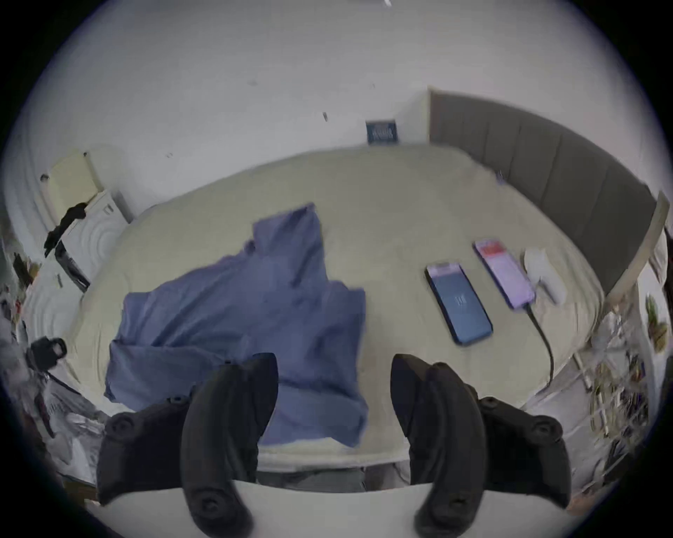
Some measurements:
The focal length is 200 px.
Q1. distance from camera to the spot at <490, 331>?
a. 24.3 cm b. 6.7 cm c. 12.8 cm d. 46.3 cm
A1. a

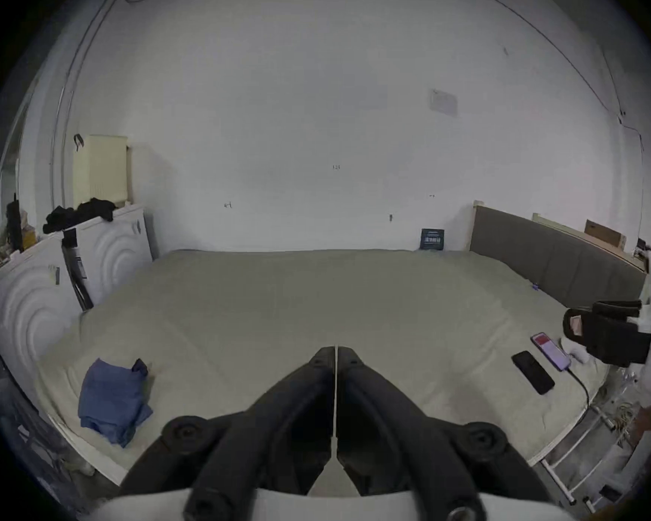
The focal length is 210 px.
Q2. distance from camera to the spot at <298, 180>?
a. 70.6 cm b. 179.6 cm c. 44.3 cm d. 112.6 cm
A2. d

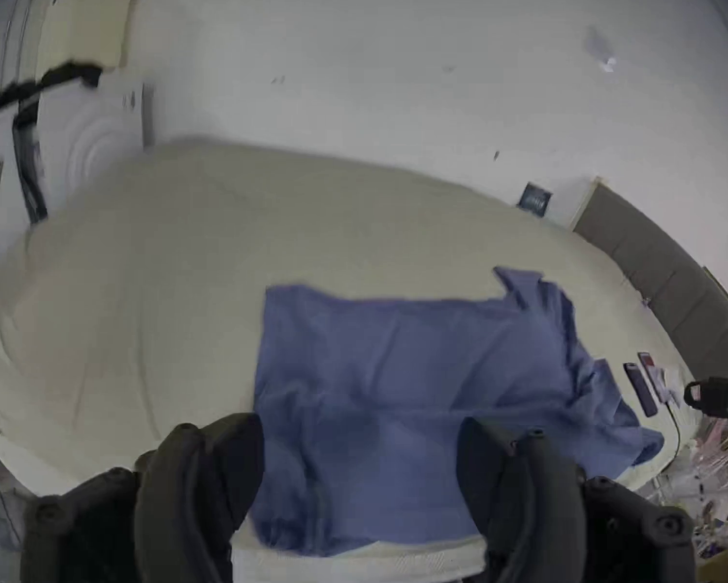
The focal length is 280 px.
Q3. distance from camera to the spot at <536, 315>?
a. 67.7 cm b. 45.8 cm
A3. b

